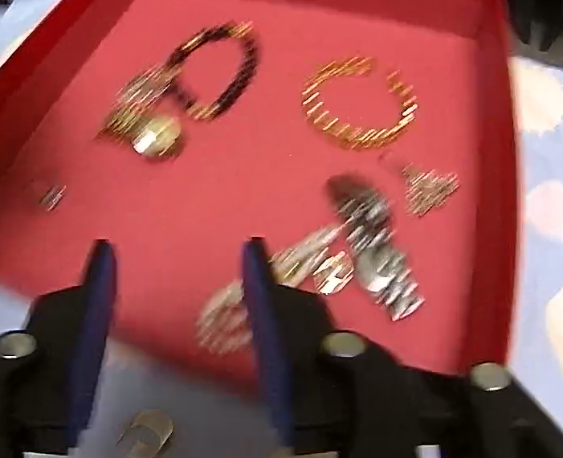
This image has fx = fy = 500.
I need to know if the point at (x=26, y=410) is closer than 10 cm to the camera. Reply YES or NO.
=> YES
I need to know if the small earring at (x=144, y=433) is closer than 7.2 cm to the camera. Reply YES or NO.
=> NO
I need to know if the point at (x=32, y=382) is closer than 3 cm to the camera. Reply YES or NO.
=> NO
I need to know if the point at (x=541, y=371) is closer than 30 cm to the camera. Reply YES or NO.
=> YES
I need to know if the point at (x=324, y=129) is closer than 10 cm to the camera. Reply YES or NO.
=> NO
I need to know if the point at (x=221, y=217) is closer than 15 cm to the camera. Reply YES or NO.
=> NO
